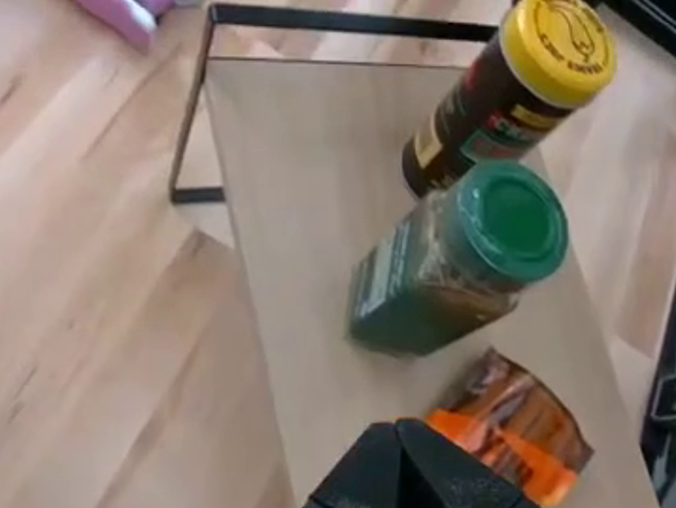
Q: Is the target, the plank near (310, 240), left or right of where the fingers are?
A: left
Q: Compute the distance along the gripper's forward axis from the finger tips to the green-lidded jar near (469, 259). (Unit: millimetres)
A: 125
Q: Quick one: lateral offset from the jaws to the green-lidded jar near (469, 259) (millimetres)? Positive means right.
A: 40
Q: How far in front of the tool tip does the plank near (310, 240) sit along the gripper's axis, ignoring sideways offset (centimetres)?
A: 20
